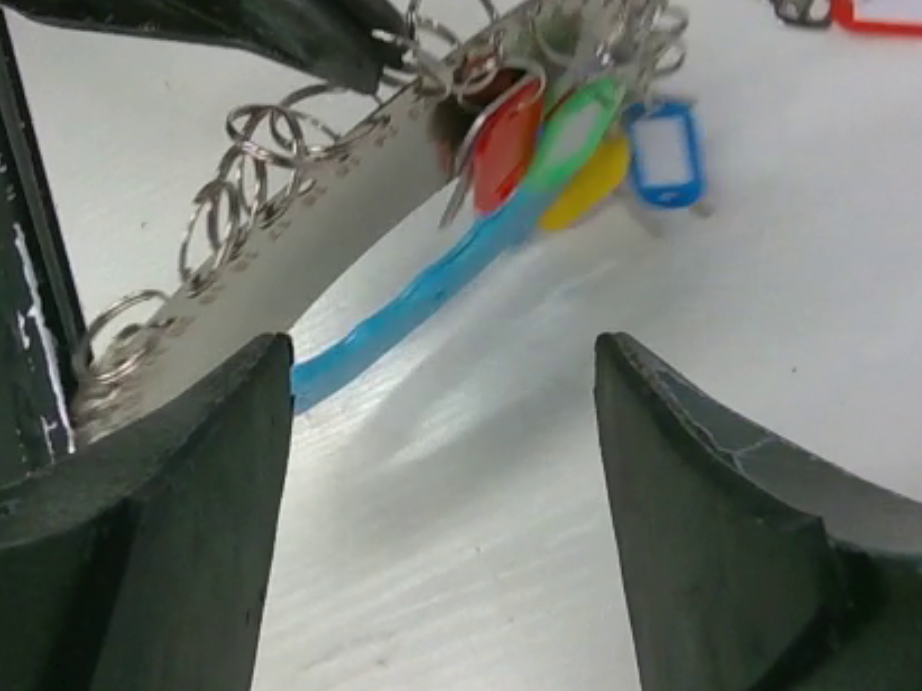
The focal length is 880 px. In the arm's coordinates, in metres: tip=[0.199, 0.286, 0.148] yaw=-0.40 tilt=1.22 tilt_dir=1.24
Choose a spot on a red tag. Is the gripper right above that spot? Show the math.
Red tag: pixel (503, 155)
Going straight down, the gripper lands at: (530, 439)
Gap right in the picture ≈ 0.009 m (measured parallel to the ground, though from here the point appears left of the landing spot)
Gap up in the picture ≈ 0.043 m
Picture right, in the arm's axes = (cos(yaw), sin(yaw)) = (cos(-0.40), sin(-0.40)) = (0.921, -0.389)
Picture up, in the arm's axes = (-sin(yaw), cos(yaw)) = (0.389, 0.921)
Move = gap right * picture right + gap up * picture up = 0.009 * (0.921, -0.389) + 0.043 * (0.389, 0.921) = (0.025, 0.036) m
Goal = tip + move = (0.199, 0.286) + (0.025, 0.036) = (0.224, 0.322) m
Distance to move = sqrt(0.025^2 + 0.036^2) = 0.044 m
Lined up (within 0.02 m)? 0.044 >= 0.02, so no
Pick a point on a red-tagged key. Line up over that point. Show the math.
Red-tagged key: pixel (900, 5)
Going straight down, the gripper lands at: (530, 439)
Gap right in the picture ≈ 0.130 m
Gap up in the picture ≈ 0.140 m
Picture right, in the arm's axes = (cos(yaw), sin(yaw)) = (cos(-0.40), sin(-0.40)) = (0.921, -0.389)
Picture up, in the arm's axes = (-sin(yaw), cos(yaw)) = (0.389, 0.921)
Move = gap right * picture right + gap up * picture up = 0.130 * (0.921, -0.389) + 0.140 * (0.389, 0.921) = (0.174, 0.078) m
Goal = tip + move = (0.199, 0.286) + (0.174, 0.078) = (0.373, 0.364) m
Distance to move = sqrt(0.174^2 + 0.078^2) = 0.191 m
Lined up to begin with (within 0.02 m)? 0.191 >= 0.02, so no
